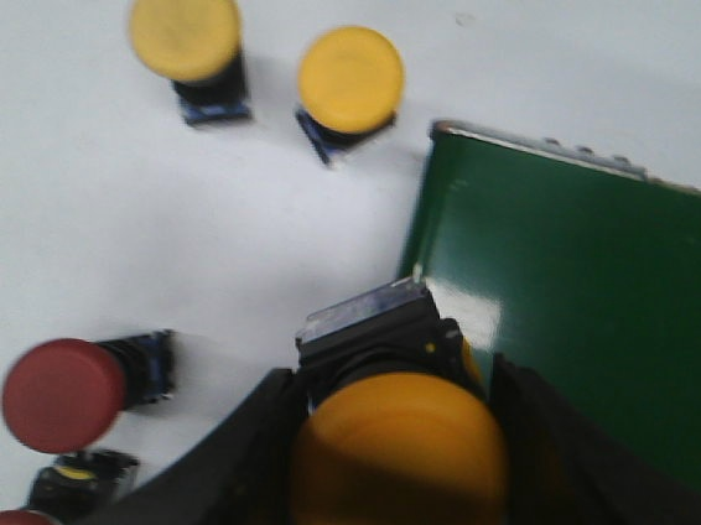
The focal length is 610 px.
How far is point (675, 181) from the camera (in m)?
0.30
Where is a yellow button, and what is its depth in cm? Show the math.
Pixel: (351, 77)
Endpoints: (351, 26), (351, 133)
Size in the image = 133 - 26 = 107 px
Physical size ~ 3.7 cm
Distance = focal length * physical size / size in the image = 610 * 3.7 / 107 = 21.1 cm
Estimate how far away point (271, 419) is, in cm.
9.8
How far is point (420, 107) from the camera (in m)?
0.29
